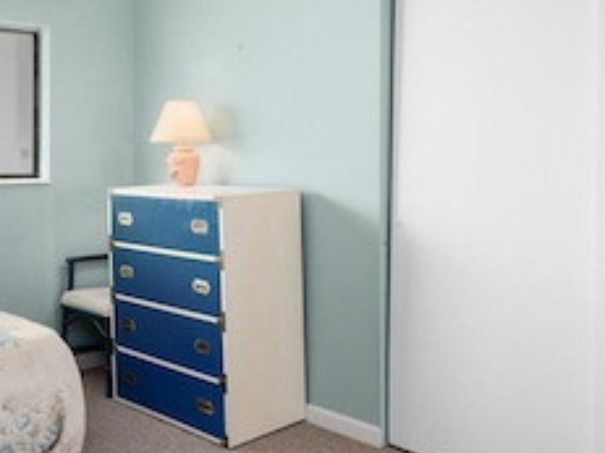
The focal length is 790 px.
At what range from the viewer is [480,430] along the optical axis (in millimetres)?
3246

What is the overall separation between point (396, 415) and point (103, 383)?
1.64 metres

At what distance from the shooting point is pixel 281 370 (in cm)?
368

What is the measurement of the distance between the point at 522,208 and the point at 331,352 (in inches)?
45.3

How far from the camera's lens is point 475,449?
3.27 metres

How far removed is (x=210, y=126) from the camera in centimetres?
409

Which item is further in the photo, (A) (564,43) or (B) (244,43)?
(B) (244,43)

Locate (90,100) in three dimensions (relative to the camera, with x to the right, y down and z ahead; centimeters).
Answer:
(-122, -72, 435)

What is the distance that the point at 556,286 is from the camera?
2964 mm

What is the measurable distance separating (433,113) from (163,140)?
1.40m

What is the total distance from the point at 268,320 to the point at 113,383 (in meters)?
0.98

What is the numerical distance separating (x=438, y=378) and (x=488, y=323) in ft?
1.14

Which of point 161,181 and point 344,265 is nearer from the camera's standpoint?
point 344,265

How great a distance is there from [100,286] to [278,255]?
1385 mm

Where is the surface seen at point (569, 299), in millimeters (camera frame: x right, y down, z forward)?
(924, 243, 2937)

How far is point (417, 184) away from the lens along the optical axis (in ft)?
11.0

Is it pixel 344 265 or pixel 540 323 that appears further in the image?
pixel 344 265

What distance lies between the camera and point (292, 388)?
3751mm

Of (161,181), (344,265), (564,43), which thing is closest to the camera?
(564,43)

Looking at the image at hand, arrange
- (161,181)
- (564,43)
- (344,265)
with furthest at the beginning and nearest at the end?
(161,181) → (344,265) → (564,43)

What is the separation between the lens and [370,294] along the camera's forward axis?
3.51 metres

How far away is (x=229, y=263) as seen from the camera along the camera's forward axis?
133 inches

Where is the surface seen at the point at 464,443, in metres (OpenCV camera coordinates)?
(0.62, 0.84, 3.30)
